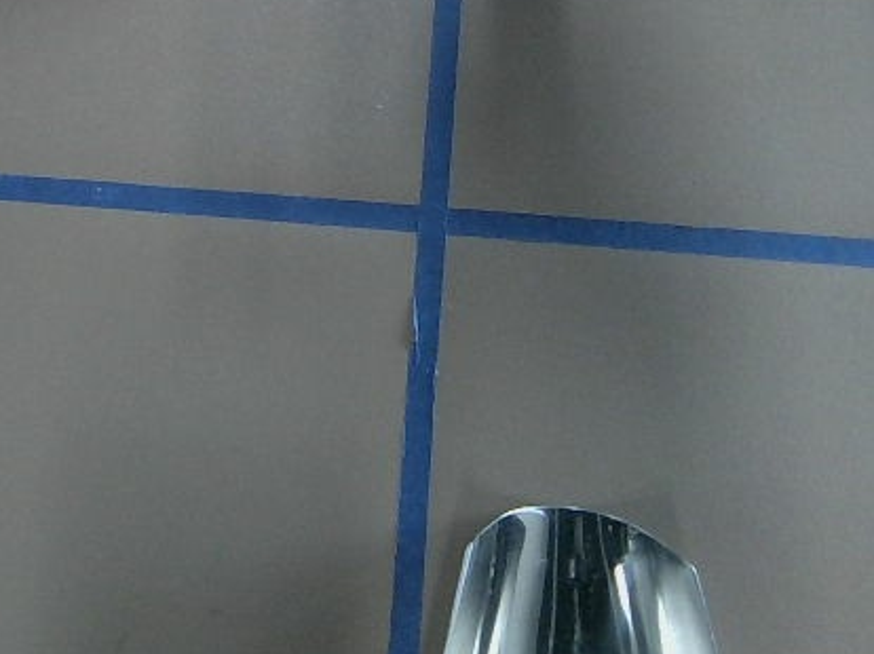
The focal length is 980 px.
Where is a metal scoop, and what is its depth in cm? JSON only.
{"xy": [573, 604], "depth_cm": 30.4}
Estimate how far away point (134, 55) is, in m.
0.374
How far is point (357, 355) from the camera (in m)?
0.342
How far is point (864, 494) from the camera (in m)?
0.321
